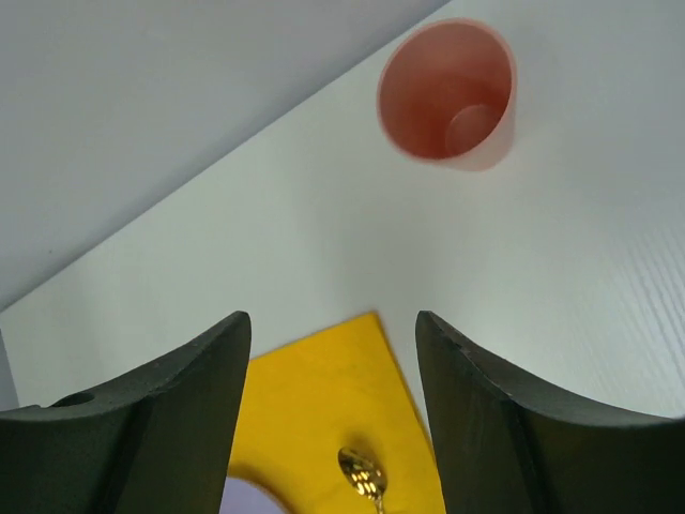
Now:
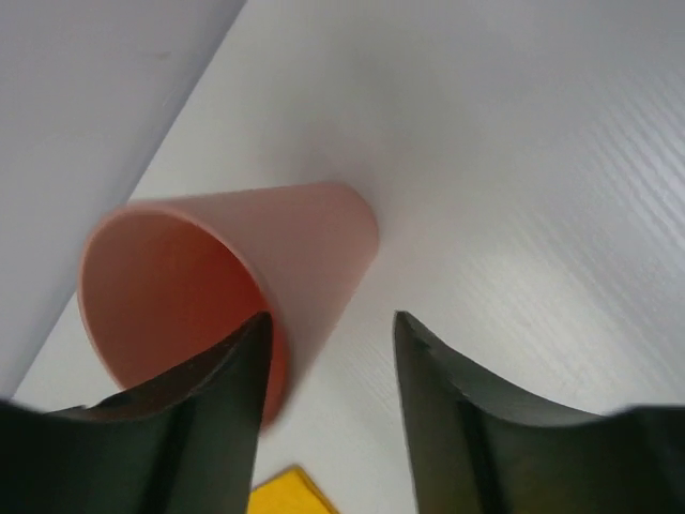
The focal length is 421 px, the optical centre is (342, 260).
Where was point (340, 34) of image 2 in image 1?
[533, 14]
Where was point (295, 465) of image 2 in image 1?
[374, 311]
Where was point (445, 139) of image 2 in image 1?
[580, 92]
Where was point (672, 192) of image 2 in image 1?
out of view
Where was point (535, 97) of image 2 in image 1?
[646, 78]
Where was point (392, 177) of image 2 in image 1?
[535, 108]
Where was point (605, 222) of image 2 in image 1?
[666, 160]
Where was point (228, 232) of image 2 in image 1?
[506, 50]
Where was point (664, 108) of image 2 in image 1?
out of view
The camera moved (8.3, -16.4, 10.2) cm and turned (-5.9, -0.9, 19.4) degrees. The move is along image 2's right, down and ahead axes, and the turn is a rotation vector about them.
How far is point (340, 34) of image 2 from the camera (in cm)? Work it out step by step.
In image 1: (533, 14)
Lens distortion: small
Corrected for the turn = (533, 14) rotated by (5.9, 0.9, -19.4) degrees = (448, -106)
Parallax in y = -106 - 34 = -140 px
Pixels from centre = -106 - 260 = -366 px
Depth = (focal length * move down - pixels from centre * move ahead) / parallax = (421 * (-16.4) - (-366) * 10.2) / (-140) = (-6904.4 - (-3733.2)) / (-140) = -3171.2 / (-140) = 22.7 cm
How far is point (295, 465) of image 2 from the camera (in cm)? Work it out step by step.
In image 1: (374, 311)
Lens distortion: small
Corrected for the turn = (374, 311) rotated by (5.9, 0.9, -19.4) degrees = (388, 254)
Parallax in y = 254 - 465 = -211 px
Pixels from centre = 254 - 260 = -6 px
Depth = (focal length * move down - pixels from centre * move ahead) / parallax = (421 * (-16.4) - (-6) * 10.2) / (-211) = (-6904.4 - (-61.2)) / (-211) = -6843.2 / (-211) = 32.4 cm
